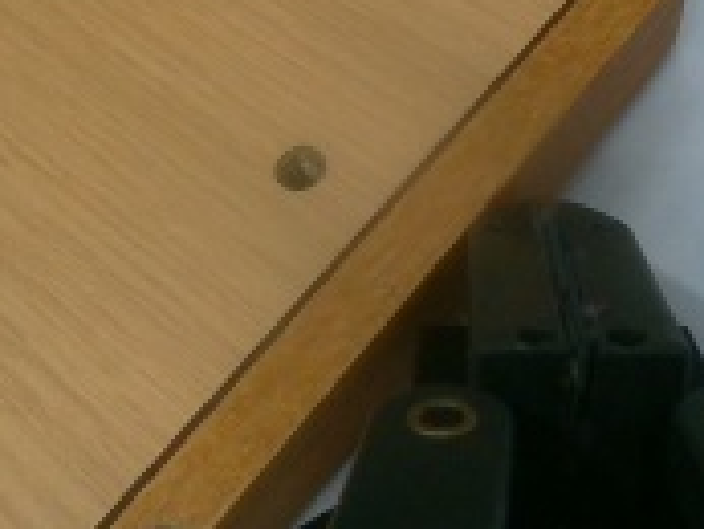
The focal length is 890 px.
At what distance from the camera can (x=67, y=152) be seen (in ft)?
0.365

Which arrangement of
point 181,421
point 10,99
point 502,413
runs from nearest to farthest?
point 502,413 → point 181,421 → point 10,99

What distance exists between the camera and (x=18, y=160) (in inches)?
4.41

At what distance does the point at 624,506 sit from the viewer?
76 mm

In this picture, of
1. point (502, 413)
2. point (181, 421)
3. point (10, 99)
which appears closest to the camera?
point (502, 413)

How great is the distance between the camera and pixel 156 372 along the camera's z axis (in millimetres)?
96

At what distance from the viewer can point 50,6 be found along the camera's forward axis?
0.402 feet

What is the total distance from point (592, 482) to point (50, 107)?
3.15 inches

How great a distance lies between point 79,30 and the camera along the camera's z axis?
0.393ft

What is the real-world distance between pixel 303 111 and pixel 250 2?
0.020 meters

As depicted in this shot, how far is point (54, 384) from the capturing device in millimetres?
98

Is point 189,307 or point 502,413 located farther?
point 189,307

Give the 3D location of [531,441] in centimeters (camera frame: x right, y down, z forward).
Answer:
(1.6, 1.5, 7.5)

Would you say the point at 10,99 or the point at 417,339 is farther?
the point at 10,99

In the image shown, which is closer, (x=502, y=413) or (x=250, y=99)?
(x=502, y=413)

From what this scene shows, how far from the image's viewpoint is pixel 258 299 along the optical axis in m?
0.098

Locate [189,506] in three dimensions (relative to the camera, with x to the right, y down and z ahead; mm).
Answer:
(-15, 23, 88)

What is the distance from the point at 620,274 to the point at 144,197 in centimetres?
5.6

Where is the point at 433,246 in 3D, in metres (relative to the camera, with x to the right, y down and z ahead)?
(0.009, -0.002, 0.093)

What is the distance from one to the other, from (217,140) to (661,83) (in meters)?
0.064

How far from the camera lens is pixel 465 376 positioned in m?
0.082

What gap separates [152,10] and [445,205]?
5.1cm
